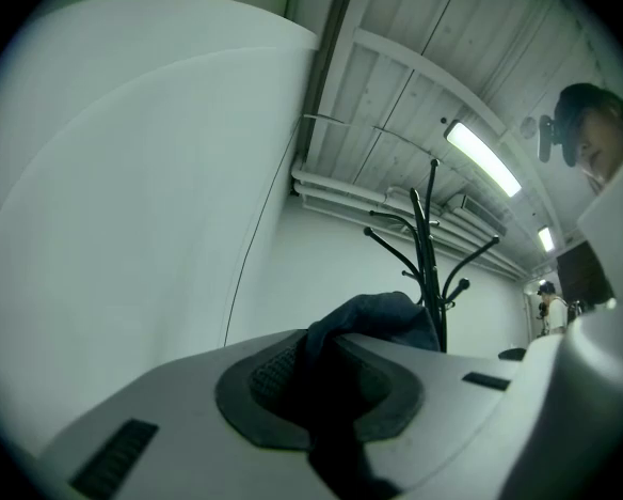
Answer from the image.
pixel 310,311 observed depth - 4.6 ft
closer to camera (the stand @ 431,262 vs pixel 395,114) - the stand @ 431,262
depth to pixel 170,181 - 0.6 ft
